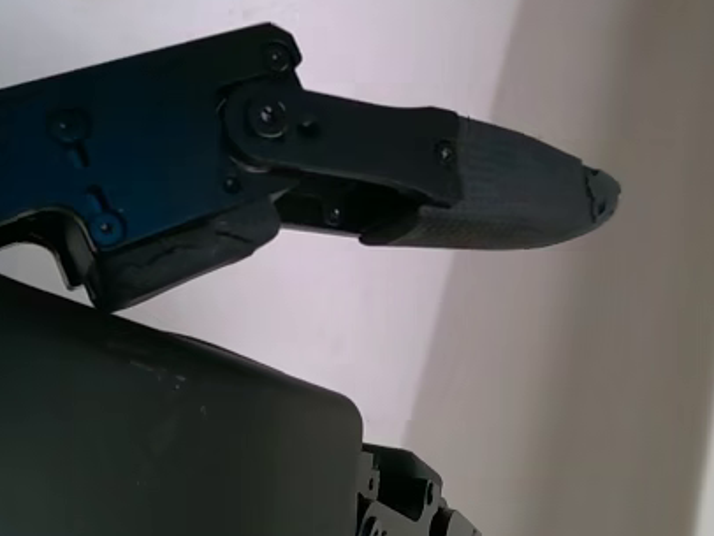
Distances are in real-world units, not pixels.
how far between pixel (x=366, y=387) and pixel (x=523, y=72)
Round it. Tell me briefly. Looks like 39 cm.
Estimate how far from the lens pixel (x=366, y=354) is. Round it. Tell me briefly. Depth: 54 cm.
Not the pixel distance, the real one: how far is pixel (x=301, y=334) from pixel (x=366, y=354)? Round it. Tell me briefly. ~12 cm
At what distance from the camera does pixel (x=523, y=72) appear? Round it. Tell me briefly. About 73 cm.
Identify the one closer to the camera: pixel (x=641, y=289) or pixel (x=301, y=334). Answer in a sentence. Pixel (x=301, y=334) is in front.
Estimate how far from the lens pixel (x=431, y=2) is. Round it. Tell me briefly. 53 cm, roughly.
